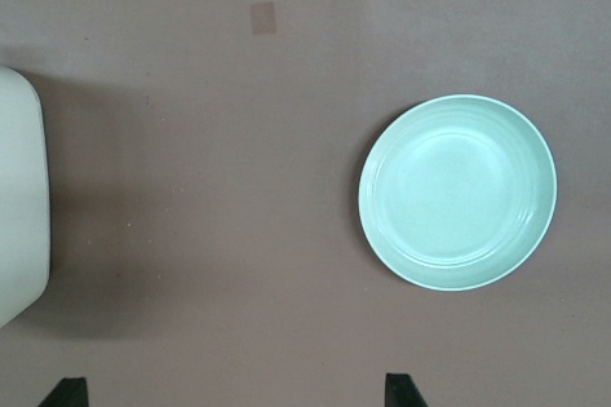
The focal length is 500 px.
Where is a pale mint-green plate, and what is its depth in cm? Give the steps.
Position in the image: (457, 185)
Opposite edges: (359, 192), (556, 192)
Span in the image = 556 - 359 = 197 px
Physical span ≈ 19.8 cm
Distance = focal length * physical span / span in the image = 500 * 19.8 / 197 = 50.3 cm
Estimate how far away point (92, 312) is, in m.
0.545
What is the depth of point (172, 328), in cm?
54.8
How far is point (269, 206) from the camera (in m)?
0.525
